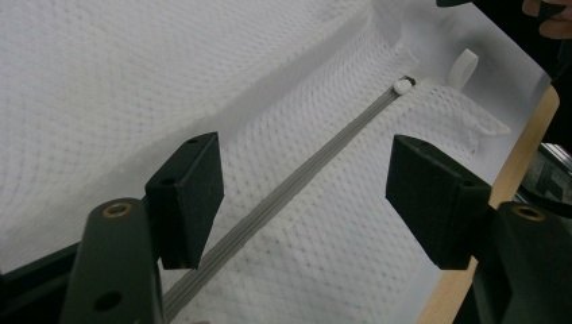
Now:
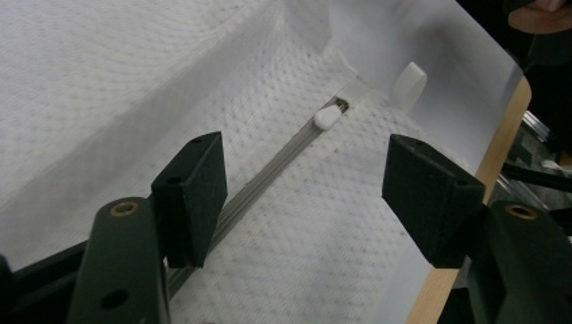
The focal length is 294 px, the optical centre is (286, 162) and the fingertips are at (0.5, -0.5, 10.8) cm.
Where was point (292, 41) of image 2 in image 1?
[374, 35]
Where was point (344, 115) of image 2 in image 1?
[413, 88]
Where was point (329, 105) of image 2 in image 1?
[402, 80]
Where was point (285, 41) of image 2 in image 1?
[370, 35]
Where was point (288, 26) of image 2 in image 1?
[373, 24]
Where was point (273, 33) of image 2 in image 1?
[363, 29]
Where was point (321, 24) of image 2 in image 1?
[397, 25]
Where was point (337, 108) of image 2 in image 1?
[408, 82]
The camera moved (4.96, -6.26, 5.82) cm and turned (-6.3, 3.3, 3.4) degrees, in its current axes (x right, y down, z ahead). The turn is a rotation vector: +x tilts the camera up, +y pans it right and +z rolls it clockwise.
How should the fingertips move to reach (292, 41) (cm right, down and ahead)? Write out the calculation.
In image 1: (374, 35)
Lens distortion: small
With the camera's turn undone = (374, 35) rotated by (6.3, -3.3, -3.4) degrees = (351, -8)
Disparity in x = 351 - 292 = 59 px
Pixels from centre = 351 - 286 = 65 px
Depth = (focal length * move right - pixels from centre * move ahead) / disparity = (294 * 4.96 - 65 * 5.82) / 59 = (1458.24 - 378.3) / 59 = 1079.94 / 59 = 18.3 cm
Right of the camera = (x - centre x) * depth / focal length = (292 - 286) * 18.3 / 294 = 0.4 cm
Down from the camera = (y - centre y) * depth / focal length = (41 - 162) * 18.3 / 294 = -7.5 cm
From the fingertips = (right, down, depth) - fingertips = (0.4, -7.5, 18.3) - (0.5, -0.5, 10.8) = (-0.1, -7.0, 7.5) cm
Would closing now pinch that exact spot? no
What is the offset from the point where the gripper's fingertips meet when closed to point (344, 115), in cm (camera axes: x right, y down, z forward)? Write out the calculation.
In image 1: (413, 88)
Lens distortion: small
With the camera's turn undone = (413, 88) rotated by (6.3, -3.3, -3.4) degrees = (392, 48)
Disparity in y = 48 - 115 = -67 px
Pixels from centre = 48 - 162 = -114 px
Depth = (focal length * move down - pixels from centre * move ahead) / disparity = (294 * (-6.26) - (-114) * 5.82) / (-67) = (-1840.44 - (-663.48)) / (-67) = -1176.96 / (-67) = 17.6 cm
Right of the camera = (x - centre x) * depth / focal length = (344 - 286) * 17.6 / 294 = 3.5 cm
Down from the camera = (y - centre y) * depth / focal length = (115 - 162) * 17.6 / 294 = -2.8 cm
From the fingertips = (right, down, depth) - fingertips = (3.5, -2.8, 17.6) - (0.5, -0.5, 10.8) = (3.0, -2.3, 6.8) cm
Would closing now pinch that exact spot? no
